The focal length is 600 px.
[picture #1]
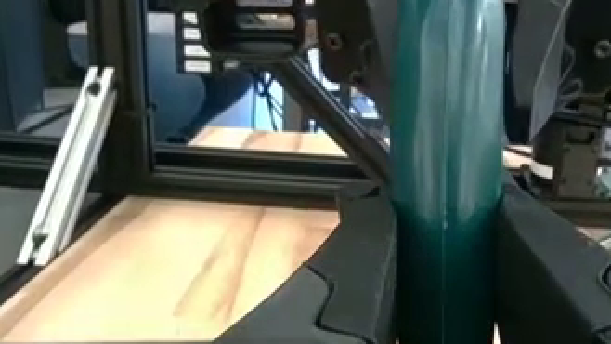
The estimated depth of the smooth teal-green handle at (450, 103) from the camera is 3.5 inches.
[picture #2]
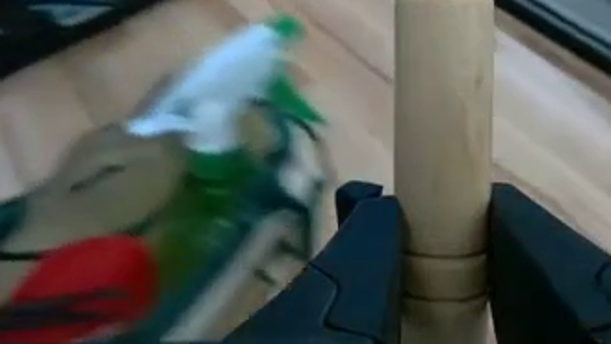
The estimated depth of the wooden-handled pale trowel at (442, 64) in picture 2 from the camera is 3.5 inches.
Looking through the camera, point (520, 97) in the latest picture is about 18.3 inches away.
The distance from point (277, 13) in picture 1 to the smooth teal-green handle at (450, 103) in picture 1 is 5.1 inches.
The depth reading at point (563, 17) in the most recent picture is 19.3 inches.
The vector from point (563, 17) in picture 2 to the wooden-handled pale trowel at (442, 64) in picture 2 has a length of 18.3 inches.
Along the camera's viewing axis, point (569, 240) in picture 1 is 3.1 inches out.
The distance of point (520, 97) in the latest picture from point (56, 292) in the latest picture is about 13.9 inches.
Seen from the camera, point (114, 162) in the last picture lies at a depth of 12.2 inches.
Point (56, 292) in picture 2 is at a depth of 10.3 inches.
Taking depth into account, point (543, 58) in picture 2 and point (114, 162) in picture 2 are 13.9 inches apart.
